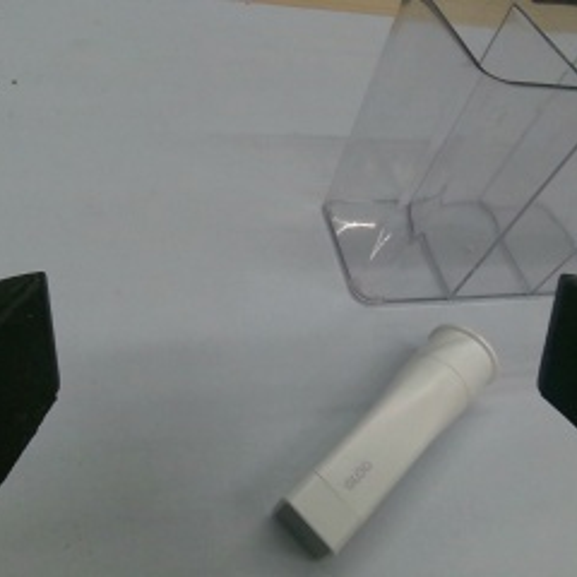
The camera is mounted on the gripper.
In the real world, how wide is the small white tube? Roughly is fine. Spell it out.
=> two centimetres
